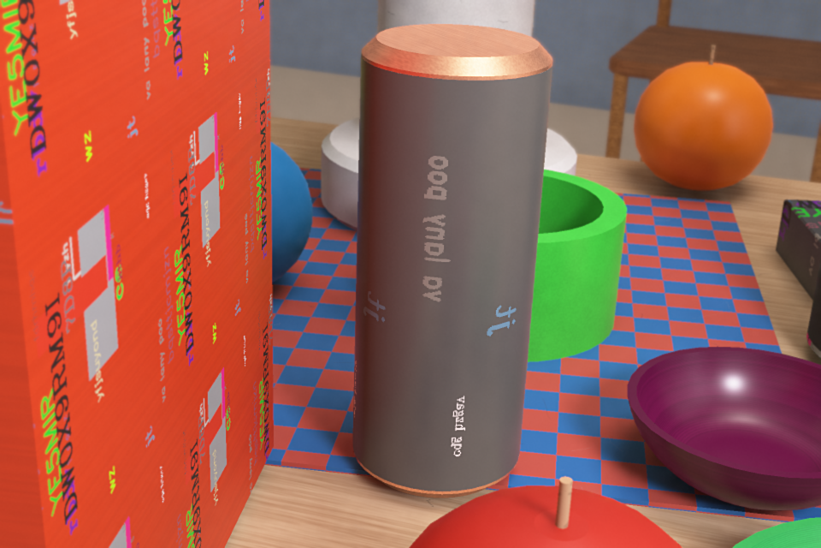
Check which of the spot at pixel x=139, y=288 and the can at x=446, y=253 is farther from the camera. The can at x=446, y=253 sits farther back.
Is it the spot at pixel x=451, y=527 or the bowl at x=735, y=423 that's closer to the camera? The spot at pixel x=451, y=527 is nearer.
Looking at this photo, is the spot at pixel x=238, y=217 or the spot at pixel x=759, y=437 farther from where the picture was taken? Farther: the spot at pixel x=759, y=437
How much distance separates the camera from the spot at pixel x=241, y=149? Roughly 30.5 cm from the viewpoint.
Straight-line distance, the can at x=446, y=253 to the bowl at x=735, y=423? I'd say 13.5 cm.
How far is the spot at pixel x=523, y=341 from me, looking through this camera? Depth: 34.3 cm.
What is the distance between the camera and the spot at pixel x=248, y=454? It's about 34.2 cm away.
